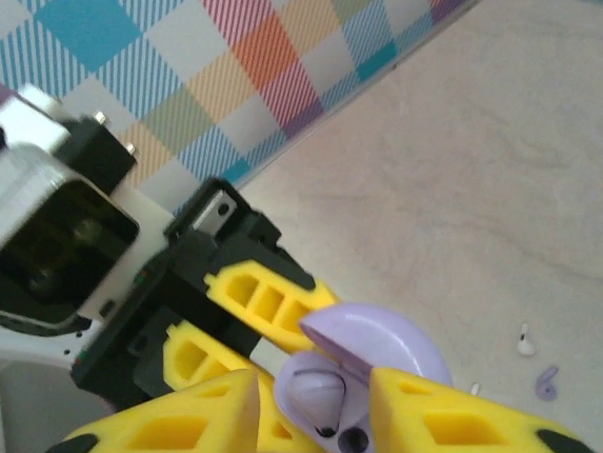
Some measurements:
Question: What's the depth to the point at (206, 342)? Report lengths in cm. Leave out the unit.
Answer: 13.4

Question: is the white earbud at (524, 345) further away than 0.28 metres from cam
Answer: Yes

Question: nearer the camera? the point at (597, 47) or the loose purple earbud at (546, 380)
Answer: loose purple earbud at (546, 380)

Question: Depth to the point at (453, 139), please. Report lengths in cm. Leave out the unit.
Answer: 56.8

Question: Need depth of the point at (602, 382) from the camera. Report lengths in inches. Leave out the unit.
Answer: 14.3

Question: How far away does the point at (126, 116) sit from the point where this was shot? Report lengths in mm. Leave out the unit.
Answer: 606

